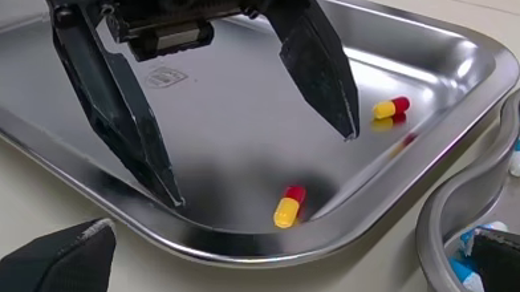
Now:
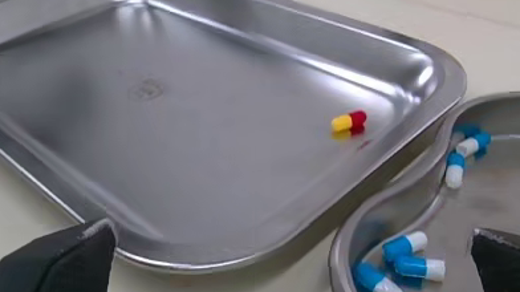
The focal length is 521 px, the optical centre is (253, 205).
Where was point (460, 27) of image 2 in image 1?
[484, 20]
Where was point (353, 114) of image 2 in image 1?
[396, 101]
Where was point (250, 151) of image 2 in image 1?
[287, 140]
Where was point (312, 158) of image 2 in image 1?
[357, 147]
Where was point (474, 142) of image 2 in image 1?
out of view
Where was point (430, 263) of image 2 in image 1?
hidden
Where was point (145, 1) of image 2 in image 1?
out of view
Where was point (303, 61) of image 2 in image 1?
hidden
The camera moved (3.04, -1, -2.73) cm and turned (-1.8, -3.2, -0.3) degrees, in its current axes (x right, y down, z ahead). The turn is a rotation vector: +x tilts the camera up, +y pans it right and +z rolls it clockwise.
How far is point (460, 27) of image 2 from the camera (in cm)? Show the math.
Same point in image 1: (484, 20)
Lens distortion: small
Without the rotation = (484, 20) rotated by (1.8, 3.2, 0.3) degrees = (524, -3)
Shift in x = 524 − 460 = 64 px
Pixels from centre = 524 − 253 = 271 px
Depth = (focal length × move right − pixels from centre × move ahead) ÷ shift = (521 × 3.04 − 271 × (-2.73)) ÷ 64 = (1583.84 − (-739.83)) ÷ 64 = 2323.67 ÷ 64 = 36.3 cm
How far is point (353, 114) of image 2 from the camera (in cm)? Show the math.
Same point in image 1: (396, 101)
Lens distortion: small
Without the rotation = (396, 101) rotated by (1.8, 3.2, 0.3) degrees = (430, 83)
Shift in x = 430 − 353 = 77 px
Pixels from centre = 430 − 253 = 177 px
Depth = (focal length × move right − pixels from centre × move ahead) ÷ shift = (521 × 3.04 − 177 × (-2.73)) ÷ 77 = (1583.84 − (-483.21)) ÷ 77 = 2067.05 ÷ 77 = 26.8 cm
